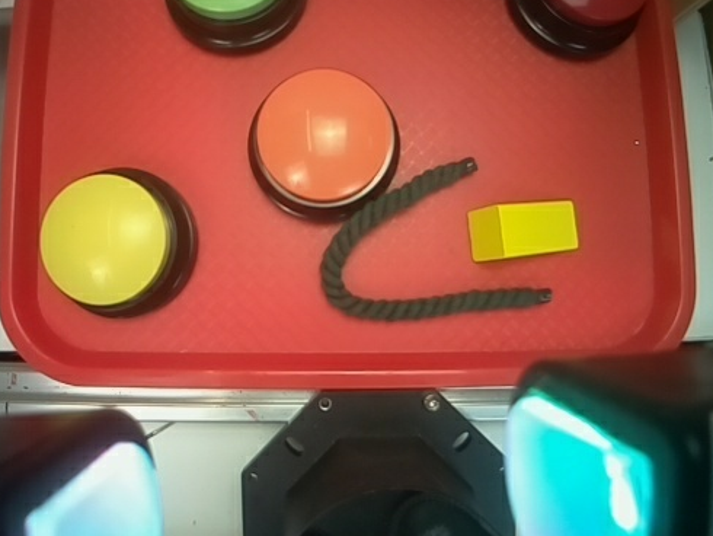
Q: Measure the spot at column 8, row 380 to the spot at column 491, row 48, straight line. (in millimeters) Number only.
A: 357
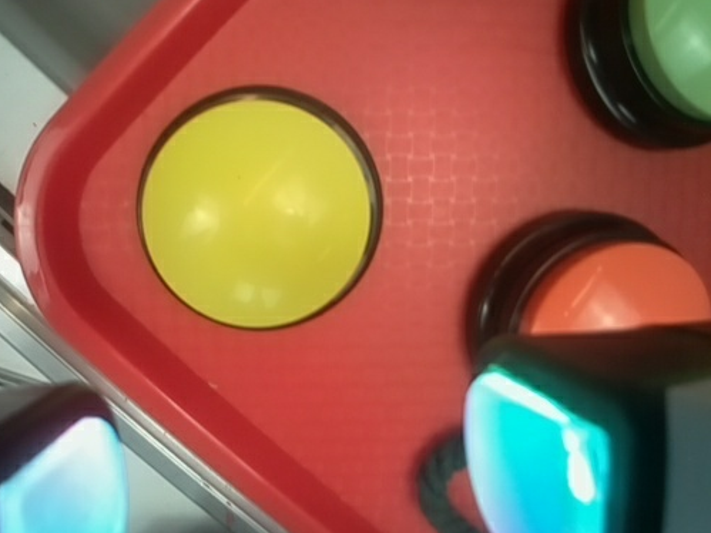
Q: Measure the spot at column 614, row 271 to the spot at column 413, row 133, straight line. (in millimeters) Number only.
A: 83
